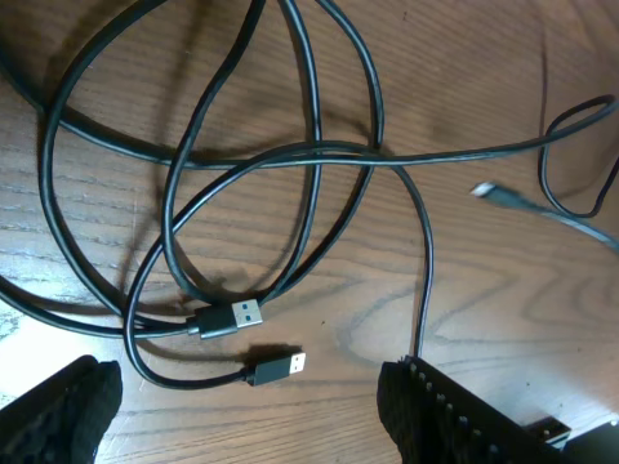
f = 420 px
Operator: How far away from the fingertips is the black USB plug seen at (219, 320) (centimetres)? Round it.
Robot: 10 centimeters
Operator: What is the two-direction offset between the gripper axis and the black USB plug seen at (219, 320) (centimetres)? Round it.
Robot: 1 centimeter left, then 5 centimeters down
